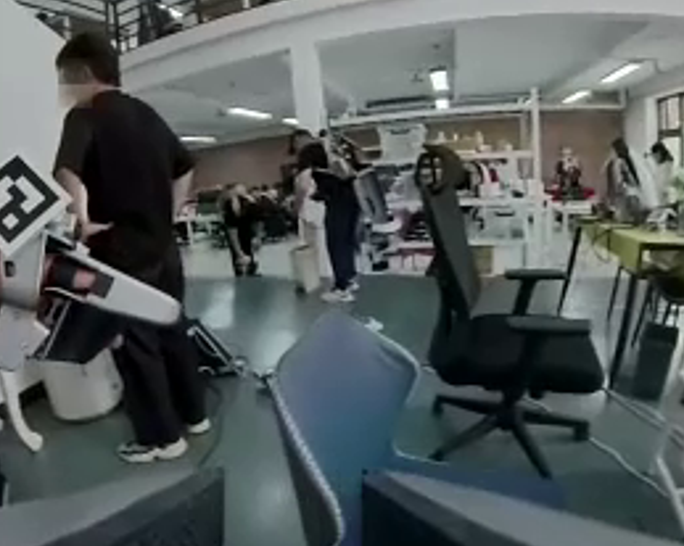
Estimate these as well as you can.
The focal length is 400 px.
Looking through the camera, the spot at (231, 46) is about 3.75 m away.
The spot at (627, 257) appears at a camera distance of 1.65 m.
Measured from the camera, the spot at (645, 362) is 1.63 m away.
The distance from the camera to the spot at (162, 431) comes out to 1.46 m.
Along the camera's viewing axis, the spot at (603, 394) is 1.74 m out.
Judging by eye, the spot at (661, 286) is 1.89 m from the camera.
